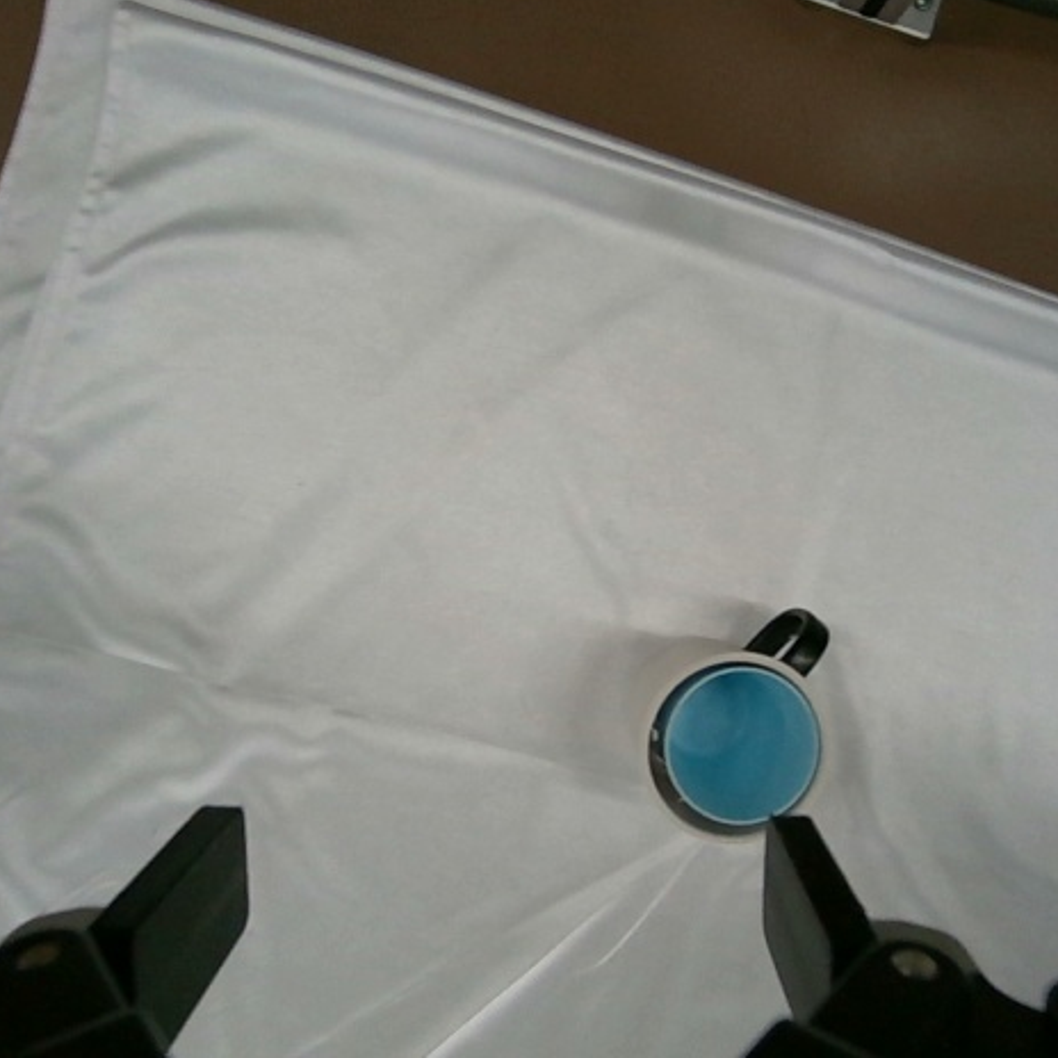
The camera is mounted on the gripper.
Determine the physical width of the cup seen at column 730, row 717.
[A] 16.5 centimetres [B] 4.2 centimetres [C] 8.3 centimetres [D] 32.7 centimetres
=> [C]
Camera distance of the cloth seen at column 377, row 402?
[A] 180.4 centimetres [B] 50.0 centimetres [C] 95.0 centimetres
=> [B]
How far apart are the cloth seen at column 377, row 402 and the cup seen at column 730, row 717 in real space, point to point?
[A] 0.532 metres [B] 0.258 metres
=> [B]
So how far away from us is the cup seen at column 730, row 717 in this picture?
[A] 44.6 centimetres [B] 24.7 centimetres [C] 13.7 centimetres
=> [A]
